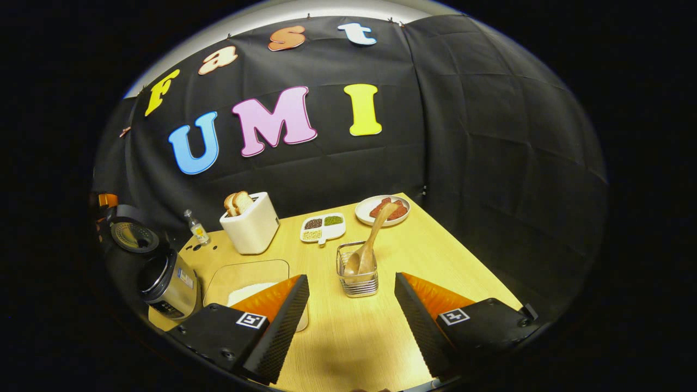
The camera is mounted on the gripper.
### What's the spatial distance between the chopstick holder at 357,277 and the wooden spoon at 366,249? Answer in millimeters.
63

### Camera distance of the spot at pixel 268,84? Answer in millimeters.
570

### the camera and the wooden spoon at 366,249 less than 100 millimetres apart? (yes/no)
No.

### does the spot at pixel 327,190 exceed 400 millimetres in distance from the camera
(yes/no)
Yes.

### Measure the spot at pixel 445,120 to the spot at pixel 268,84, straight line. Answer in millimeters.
913

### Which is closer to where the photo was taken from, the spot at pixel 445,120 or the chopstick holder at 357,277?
chopstick holder at 357,277

